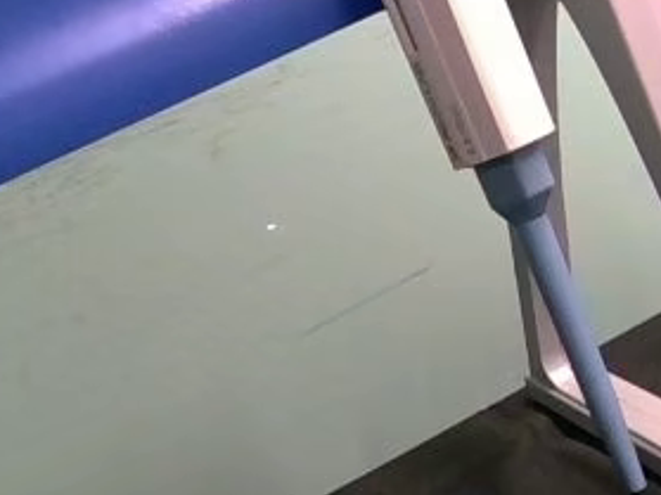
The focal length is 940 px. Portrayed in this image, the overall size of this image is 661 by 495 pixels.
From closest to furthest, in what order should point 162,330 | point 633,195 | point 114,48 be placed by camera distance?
point 114,48
point 162,330
point 633,195

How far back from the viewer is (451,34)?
0.231 metres

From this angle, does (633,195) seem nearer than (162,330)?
No

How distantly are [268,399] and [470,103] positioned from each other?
0.536 meters

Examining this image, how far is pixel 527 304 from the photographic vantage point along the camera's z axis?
0.412 m

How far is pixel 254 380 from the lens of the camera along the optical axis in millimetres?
732

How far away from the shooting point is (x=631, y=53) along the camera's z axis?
26.9 cm

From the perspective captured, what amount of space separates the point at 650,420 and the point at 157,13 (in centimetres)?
24.5

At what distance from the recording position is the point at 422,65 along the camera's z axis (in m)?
0.238

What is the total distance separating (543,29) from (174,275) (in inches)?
17.32

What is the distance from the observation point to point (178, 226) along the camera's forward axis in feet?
2.245

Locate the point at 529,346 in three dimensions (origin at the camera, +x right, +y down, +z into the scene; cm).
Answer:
(9.0, 4.6, 42.4)

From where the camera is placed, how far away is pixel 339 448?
0.774 metres

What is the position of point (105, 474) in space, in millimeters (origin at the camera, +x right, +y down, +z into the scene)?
(-173, 175, 702)

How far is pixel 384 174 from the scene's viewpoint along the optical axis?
29.00 inches

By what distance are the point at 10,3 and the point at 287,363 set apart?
0.532 metres

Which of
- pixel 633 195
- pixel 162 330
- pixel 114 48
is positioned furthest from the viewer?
pixel 633 195

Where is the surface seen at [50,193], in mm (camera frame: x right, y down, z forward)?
(-193, -37, 647)

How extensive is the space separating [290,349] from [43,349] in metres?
0.189

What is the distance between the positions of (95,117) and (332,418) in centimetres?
55.9

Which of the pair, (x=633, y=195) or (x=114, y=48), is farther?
(x=633, y=195)

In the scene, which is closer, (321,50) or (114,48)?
(114,48)

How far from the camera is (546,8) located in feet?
0.950
